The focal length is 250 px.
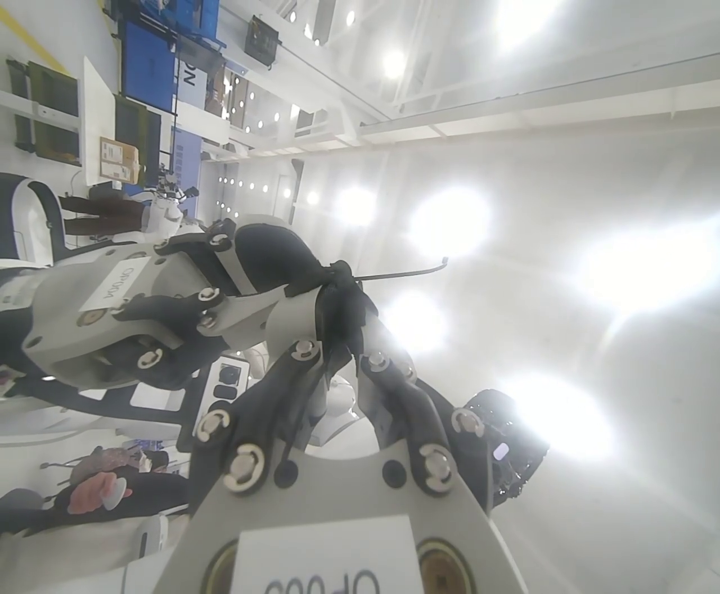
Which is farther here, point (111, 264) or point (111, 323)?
point (111, 264)

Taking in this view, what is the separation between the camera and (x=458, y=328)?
2.493 meters

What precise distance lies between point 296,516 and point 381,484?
2.2cm

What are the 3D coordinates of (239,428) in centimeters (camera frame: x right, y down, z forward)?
(-3.1, 3.9, 7.3)

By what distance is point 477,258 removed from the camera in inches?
93.03

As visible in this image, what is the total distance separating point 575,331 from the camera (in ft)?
5.858

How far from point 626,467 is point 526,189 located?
203.9 cm

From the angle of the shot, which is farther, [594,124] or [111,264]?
[594,124]

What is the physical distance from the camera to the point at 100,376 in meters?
0.131

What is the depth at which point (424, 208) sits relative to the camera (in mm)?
2784

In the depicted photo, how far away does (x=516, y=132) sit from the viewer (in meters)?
2.058

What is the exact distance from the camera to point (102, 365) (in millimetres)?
131

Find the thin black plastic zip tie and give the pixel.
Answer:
(399, 275)

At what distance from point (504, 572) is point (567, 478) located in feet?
8.708

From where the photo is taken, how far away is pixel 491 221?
2.261 meters

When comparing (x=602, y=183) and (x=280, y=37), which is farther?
(x=280, y=37)

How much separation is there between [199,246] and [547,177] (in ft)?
8.726

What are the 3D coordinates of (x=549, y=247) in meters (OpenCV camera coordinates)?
(1.562, -0.364, 1.929)
